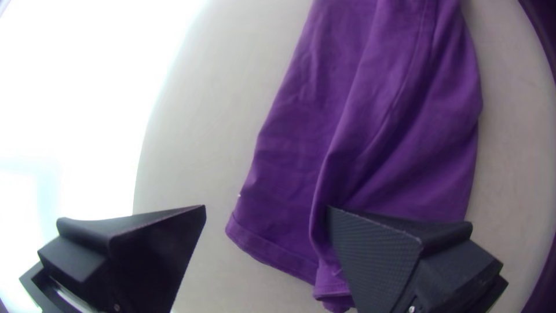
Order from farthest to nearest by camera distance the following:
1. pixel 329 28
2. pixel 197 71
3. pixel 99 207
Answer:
1. pixel 99 207
2. pixel 197 71
3. pixel 329 28

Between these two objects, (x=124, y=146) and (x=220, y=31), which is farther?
(x=124, y=146)

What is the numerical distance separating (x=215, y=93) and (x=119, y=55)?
1.104 ft

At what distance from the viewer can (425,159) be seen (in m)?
0.086

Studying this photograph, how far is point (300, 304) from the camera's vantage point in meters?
0.140

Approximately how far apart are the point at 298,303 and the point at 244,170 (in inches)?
5.25

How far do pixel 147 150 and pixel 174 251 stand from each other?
0.270 m

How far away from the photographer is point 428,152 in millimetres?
85

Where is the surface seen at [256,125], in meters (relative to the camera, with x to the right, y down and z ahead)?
(-0.006, -0.032, 0.182)

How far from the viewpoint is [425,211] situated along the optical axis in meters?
0.085

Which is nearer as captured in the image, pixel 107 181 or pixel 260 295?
pixel 260 295

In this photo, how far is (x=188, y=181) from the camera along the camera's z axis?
225 mm

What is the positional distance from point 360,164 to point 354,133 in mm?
18

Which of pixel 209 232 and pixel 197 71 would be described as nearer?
pixel 209 232

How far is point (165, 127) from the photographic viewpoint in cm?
26.5

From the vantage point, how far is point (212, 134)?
0.210 metres

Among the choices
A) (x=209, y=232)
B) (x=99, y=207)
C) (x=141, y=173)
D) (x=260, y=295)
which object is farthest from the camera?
(x=99, y=207)

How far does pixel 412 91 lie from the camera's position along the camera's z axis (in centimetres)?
8.9

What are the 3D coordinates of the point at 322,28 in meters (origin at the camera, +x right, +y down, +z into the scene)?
(0.047, -0.106, 0.130)

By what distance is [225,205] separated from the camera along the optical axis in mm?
192

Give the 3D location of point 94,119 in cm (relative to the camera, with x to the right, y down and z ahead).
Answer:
(-37.7, -9.0, 31.9)

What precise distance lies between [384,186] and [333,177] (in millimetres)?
32

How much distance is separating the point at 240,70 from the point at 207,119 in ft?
0.217
